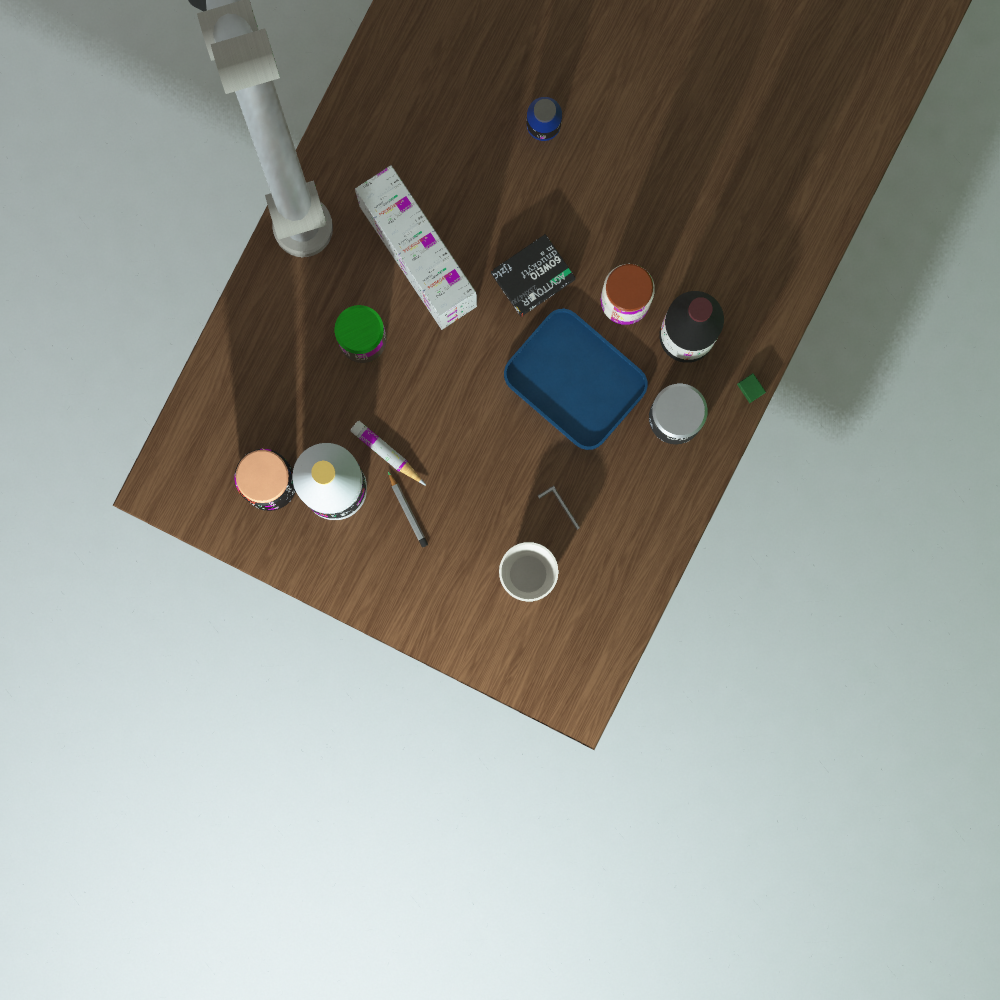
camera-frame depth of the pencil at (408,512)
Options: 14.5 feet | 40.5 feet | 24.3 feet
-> 14.5 feet
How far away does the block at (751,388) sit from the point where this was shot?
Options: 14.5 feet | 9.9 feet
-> 14.5 feet
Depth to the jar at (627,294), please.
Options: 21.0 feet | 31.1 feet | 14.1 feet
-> 14.1 feet
